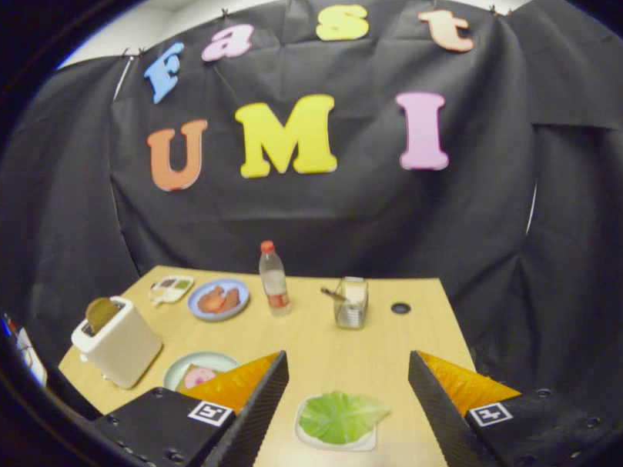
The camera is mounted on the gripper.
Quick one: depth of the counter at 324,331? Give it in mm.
About 578 millimeters

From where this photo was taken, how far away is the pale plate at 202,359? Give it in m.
About 0.473 meters

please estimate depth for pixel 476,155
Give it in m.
About 0.687 meters

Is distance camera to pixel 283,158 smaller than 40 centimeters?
Nope

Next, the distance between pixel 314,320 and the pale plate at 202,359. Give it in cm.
About 32.6 centimeters

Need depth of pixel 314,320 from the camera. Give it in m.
About 0.629 meters

